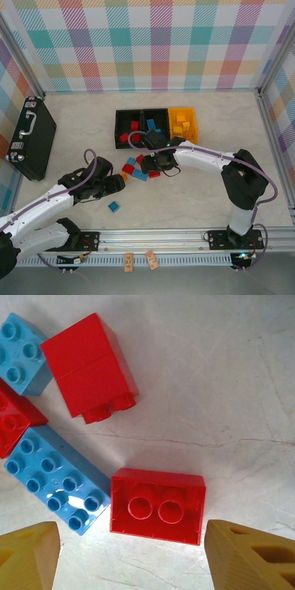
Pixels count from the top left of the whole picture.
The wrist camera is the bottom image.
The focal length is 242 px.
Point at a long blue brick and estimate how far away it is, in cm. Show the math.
Position in the image: (57, 476)
Edge pixels: (19, 441), (101, 513)
Apparent size = sqrt((101 - 19)^2 + (513 - 441)^2) = 109 px
Actual size: about 6.2 cm
Depth = focal length * actual size / apparent size = 242 * 6.2 / 109 = 13.8 cm
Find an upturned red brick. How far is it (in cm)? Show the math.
Position in the image: (158, 506)
Edge pixels: (111, 500), (202, 511)
Apparent size = sqrt((202 - 111)^2 + (511 - 500)^2) = 92 px
Actual size: about 4.7 cm
Depth = focal length * actual size / apparent size = 242 * 4.7 / 92 = 12.4 cm
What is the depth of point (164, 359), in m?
0.133
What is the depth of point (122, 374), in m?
0.109
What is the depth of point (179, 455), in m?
0.140
